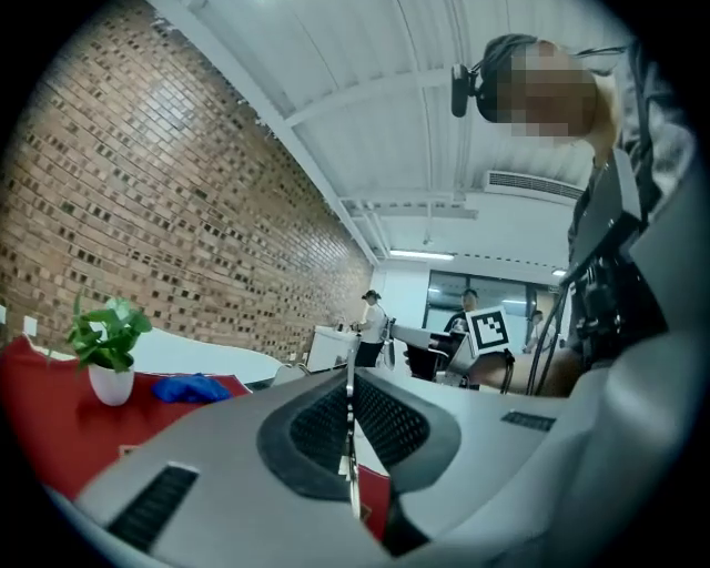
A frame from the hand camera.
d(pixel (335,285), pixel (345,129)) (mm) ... 2403
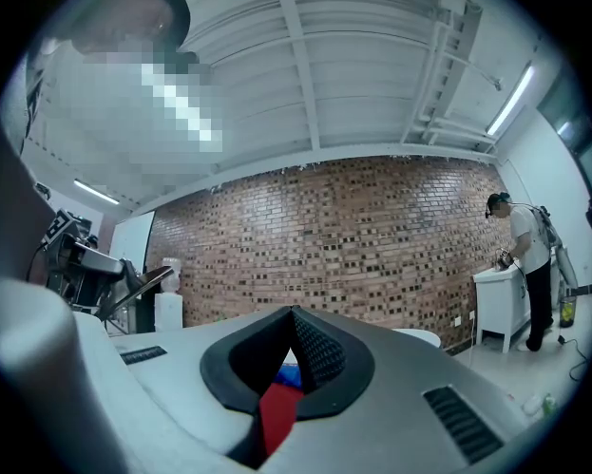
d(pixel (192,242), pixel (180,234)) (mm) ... 425
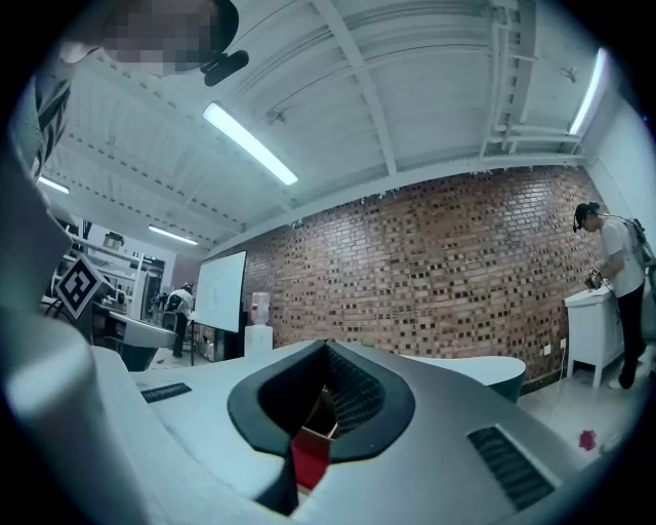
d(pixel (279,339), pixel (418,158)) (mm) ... 3531
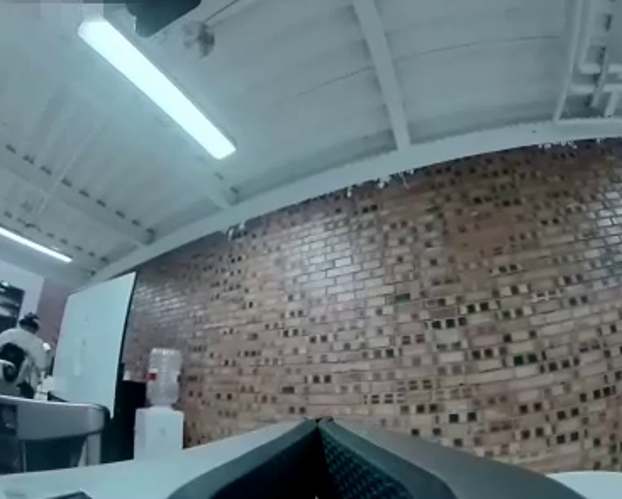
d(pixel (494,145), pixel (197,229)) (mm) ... 3065
